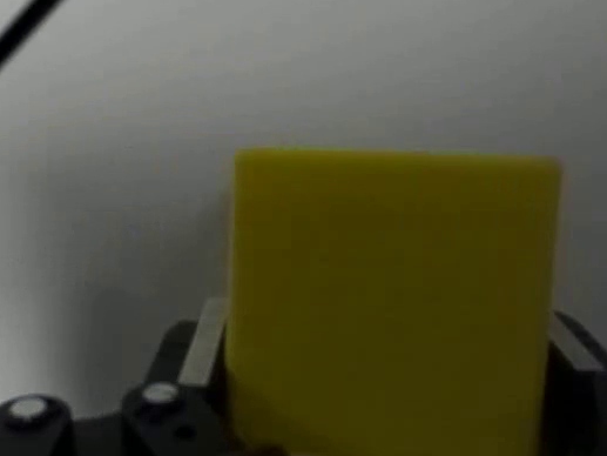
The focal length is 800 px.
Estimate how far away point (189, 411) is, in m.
0.121
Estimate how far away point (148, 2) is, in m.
0.228
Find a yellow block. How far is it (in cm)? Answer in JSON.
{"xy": [390, 243], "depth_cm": 13.5}
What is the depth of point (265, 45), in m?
0.224
